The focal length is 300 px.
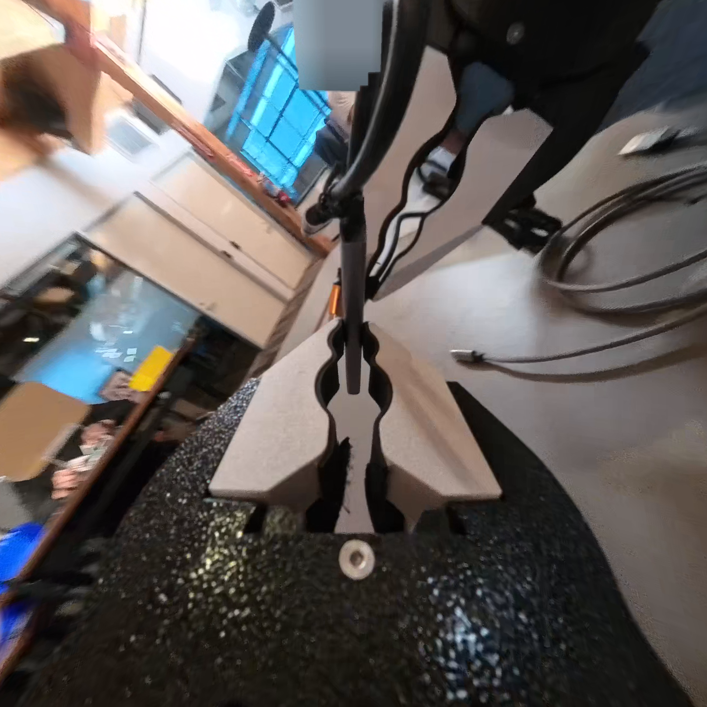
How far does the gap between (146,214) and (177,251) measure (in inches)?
22.31

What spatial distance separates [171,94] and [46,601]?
549.2cm

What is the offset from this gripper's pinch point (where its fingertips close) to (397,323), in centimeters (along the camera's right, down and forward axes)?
(5.1, -2.0, 19.2)

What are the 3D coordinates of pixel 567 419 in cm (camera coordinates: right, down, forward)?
(11.0, 3.4, 15.3)

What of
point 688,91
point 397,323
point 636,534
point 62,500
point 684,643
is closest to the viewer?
point 684,643

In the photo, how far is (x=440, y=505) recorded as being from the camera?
0.063 m

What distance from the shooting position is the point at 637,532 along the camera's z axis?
11.3 cm

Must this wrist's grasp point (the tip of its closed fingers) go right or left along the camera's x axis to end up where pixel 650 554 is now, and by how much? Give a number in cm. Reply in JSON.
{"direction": "right", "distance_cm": 10.8}

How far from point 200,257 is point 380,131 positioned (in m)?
4.755

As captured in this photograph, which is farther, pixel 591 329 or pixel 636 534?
pixel 591 329

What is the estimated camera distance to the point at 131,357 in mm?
3315

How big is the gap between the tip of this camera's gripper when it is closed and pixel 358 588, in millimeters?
118

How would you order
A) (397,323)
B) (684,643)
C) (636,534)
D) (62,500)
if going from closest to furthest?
(684,643) < (636,534) < (397,323) < (62,500)

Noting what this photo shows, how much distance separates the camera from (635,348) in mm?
148

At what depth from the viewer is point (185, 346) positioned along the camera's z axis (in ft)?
5.123

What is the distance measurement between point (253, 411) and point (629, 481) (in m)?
0.152

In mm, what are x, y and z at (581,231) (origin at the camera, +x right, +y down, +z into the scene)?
(164, -88, 214)

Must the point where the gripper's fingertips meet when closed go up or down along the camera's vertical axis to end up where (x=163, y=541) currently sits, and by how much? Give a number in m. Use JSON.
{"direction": "down", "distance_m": 0.050}

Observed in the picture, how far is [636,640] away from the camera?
45mm

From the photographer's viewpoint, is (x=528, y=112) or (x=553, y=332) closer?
(x=528, y=112)

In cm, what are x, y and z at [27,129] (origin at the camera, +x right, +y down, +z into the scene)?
(-346.4, -238.5, 315.1)

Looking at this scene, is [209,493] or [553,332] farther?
[553,332]

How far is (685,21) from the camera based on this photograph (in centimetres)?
13.2

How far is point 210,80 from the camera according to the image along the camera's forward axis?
12.615 feet

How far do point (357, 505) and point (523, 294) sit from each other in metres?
0.205

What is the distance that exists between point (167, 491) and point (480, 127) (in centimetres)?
16.2

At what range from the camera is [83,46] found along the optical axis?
2.647 metres
